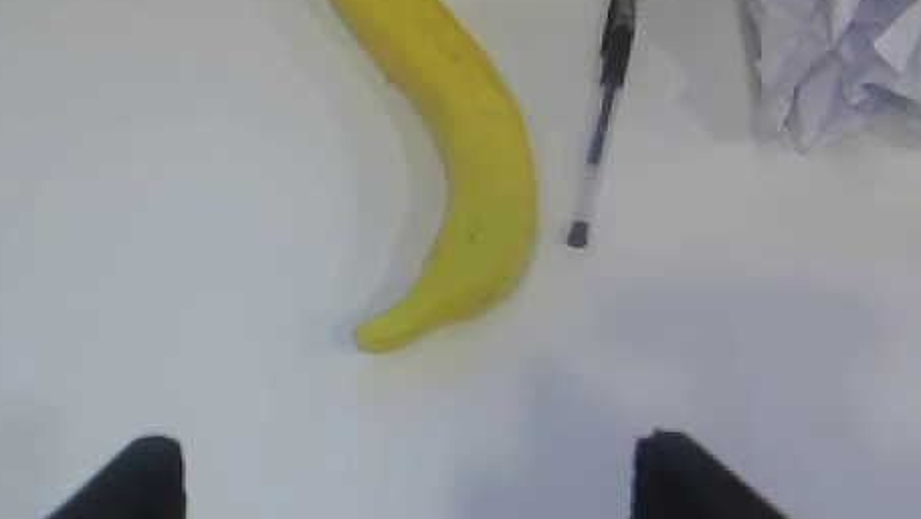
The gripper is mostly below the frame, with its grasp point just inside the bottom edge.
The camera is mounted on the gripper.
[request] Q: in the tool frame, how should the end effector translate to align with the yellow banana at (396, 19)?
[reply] 0.2 cm left; 1.1 cm up
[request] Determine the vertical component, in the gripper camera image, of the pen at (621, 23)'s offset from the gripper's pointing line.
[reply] 0.4 cm up
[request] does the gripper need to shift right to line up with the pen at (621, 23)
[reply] yes
